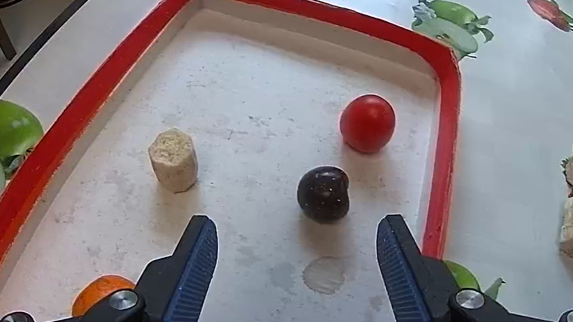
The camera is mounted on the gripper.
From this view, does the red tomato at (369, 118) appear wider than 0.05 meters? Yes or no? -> no
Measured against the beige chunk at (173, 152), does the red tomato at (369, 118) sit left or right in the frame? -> right
